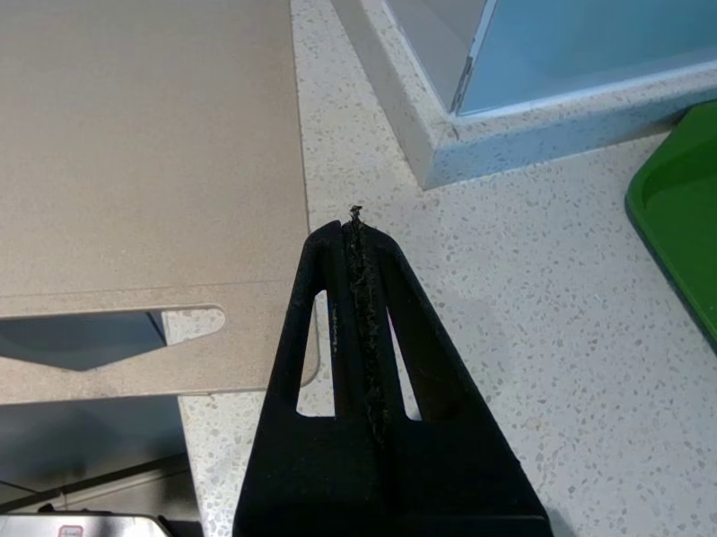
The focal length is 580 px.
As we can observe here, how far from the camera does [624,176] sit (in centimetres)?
36.8

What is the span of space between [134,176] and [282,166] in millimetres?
88

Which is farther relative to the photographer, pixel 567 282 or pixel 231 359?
pixel 567 282

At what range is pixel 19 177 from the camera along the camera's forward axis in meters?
0.324

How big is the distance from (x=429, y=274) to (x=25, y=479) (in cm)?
74.9

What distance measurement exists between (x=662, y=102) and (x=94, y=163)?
339 mm

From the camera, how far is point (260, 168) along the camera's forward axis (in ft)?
1.110

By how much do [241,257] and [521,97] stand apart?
178 mm

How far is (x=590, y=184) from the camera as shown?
36.2 centimetres

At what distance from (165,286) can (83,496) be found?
848 mm

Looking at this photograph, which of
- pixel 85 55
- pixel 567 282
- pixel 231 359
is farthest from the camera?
pixel 85 55

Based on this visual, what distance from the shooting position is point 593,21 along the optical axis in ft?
0.957

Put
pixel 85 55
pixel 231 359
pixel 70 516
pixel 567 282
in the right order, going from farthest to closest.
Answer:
pixel 70 516, pixel 85 55, pixel 567 282, pixel 231 359

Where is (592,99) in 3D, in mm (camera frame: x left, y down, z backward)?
(-132, -97, -344)

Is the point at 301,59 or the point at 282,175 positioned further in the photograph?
the point at 301,59

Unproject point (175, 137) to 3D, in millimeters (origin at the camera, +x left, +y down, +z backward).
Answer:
(113, -81, -344)

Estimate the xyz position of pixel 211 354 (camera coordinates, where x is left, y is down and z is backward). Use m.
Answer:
(0.077, 0.045, -0.293)

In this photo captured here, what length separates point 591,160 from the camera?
370 mm

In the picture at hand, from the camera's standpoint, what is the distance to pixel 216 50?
0.376 meters

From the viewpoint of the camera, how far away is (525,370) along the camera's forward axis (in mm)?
305

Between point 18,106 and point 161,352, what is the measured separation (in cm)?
19.6

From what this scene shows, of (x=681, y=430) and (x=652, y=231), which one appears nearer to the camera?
(x=681, y=430)

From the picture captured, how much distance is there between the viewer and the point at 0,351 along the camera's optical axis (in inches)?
11.60
